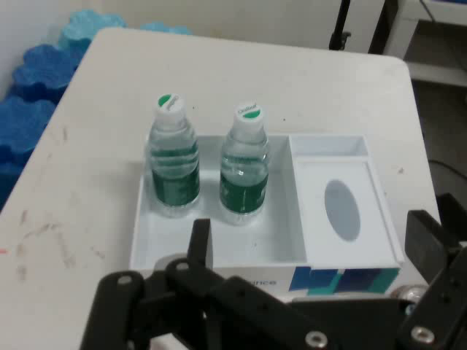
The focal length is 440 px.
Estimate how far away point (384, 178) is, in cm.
65.9
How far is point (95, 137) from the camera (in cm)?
68.3
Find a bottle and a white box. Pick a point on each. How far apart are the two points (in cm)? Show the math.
Bottle: pixel (245, 147), depth ≈ 48.3 cm
White box: pixel (322, 237), depth ≈ 50.3 cm
Difference across the image ≈ 13.4 cm
Depth difference = 50.3 - 48.3 = 2.0 cm
Total distance = √(difference across the image² + depth difference²) = √(13.4² + 2.0²) = 13.5 cm
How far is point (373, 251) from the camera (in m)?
0.495
